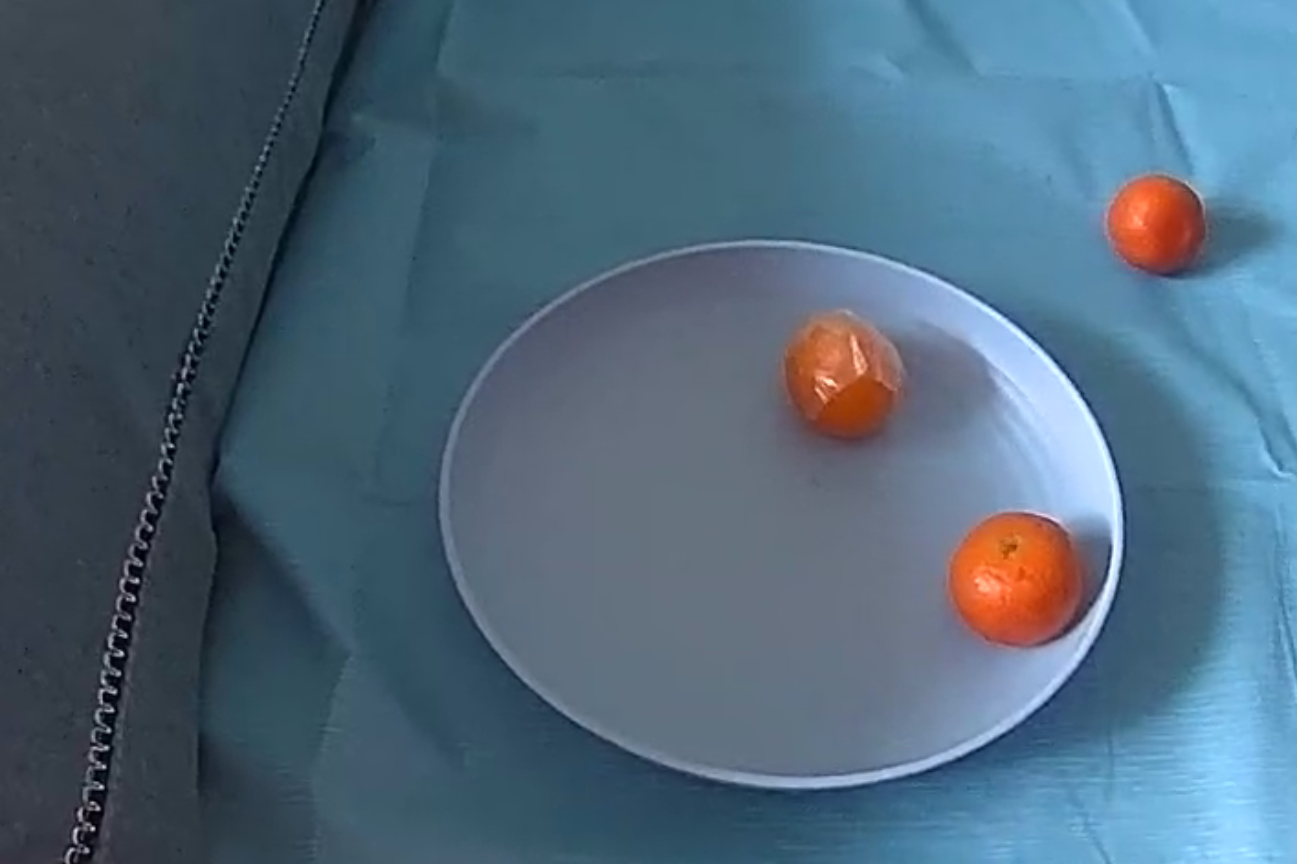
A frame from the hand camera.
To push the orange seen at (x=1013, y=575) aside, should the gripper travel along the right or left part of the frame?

Right

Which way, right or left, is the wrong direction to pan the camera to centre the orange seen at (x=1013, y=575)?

Left

